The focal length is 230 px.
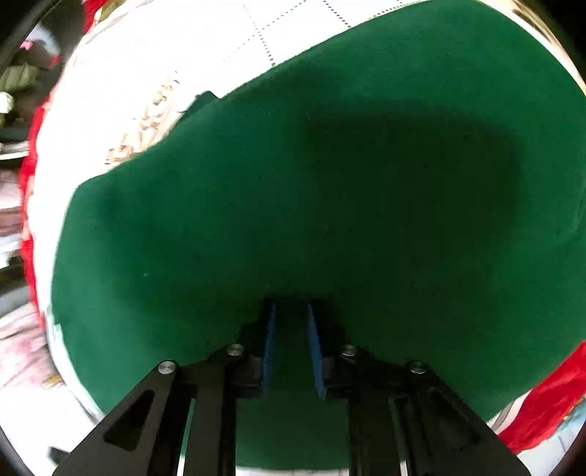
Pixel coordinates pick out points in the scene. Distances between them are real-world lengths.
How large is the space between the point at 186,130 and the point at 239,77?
4.5 centimetres

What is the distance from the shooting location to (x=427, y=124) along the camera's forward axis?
91 millimetres

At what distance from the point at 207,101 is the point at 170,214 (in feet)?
0.242

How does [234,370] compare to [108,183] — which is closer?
[234,370]

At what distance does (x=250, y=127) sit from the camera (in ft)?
0.332

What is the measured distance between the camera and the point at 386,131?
0.316ft

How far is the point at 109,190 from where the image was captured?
0.106 m

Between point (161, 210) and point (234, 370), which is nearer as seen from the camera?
point (234, 370)

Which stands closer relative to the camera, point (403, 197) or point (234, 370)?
point (234, 370)

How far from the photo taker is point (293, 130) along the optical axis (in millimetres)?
101

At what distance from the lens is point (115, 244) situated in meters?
0.111

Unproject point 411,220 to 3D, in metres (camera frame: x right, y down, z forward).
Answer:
(0.063, -0.014, 0.104)

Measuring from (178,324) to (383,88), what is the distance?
0.580 feet

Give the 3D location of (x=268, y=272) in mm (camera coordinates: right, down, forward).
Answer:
(-11, 12, 113)

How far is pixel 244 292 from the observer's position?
115 millimetres

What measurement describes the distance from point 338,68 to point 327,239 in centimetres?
9.4

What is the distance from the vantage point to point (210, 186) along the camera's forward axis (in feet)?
0.352

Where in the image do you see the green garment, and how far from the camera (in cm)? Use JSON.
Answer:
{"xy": [330, 176], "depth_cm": 10.4}
